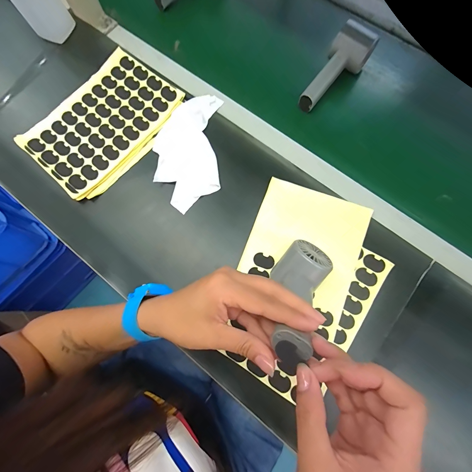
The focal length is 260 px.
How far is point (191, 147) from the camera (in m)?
0.38
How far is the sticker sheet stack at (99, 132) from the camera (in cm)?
41.0
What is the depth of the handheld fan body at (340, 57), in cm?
40.3
